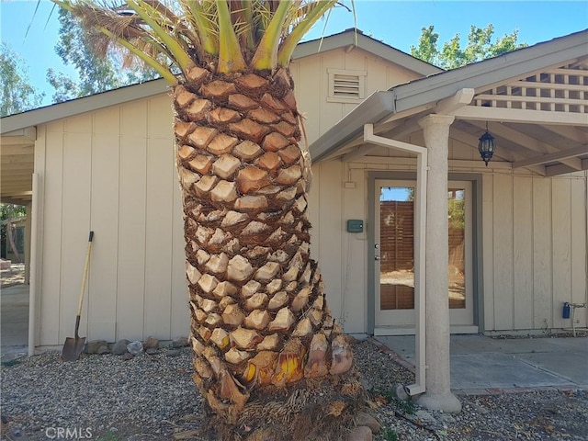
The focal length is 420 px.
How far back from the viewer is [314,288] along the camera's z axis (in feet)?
9.32

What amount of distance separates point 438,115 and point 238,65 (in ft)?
6.29

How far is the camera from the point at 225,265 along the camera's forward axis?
2572mm

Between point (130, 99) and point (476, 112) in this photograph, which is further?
point (130, 99)

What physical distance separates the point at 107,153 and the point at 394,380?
15.0 ft

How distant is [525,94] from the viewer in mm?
3824

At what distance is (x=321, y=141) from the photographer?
530 cm

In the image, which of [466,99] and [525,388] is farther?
[525,388]

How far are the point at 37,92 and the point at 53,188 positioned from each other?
23183 millimetres

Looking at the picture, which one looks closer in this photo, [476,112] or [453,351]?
[476,112]

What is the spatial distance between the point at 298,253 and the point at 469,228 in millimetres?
4600

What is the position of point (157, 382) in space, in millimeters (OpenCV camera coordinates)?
(-1405, 1670, 4297)

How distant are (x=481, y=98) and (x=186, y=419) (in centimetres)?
366

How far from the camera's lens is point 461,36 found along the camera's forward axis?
2288cm

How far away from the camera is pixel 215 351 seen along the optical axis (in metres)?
2.67

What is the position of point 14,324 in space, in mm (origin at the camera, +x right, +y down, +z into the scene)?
(-4799, 1789, 7156)

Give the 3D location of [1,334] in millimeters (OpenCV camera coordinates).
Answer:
(-4499, 1759, 6414)

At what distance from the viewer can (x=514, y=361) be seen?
498cm

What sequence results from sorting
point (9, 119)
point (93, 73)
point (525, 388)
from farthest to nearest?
1. point (93, 73)
2. point (9, 119)
3. point (525, 388)

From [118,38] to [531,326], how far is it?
681 cm

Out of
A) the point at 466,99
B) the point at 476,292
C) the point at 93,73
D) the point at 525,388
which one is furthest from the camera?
the point at 93,73

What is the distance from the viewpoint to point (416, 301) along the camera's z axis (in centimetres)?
375

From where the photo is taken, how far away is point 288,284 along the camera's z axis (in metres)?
2.65
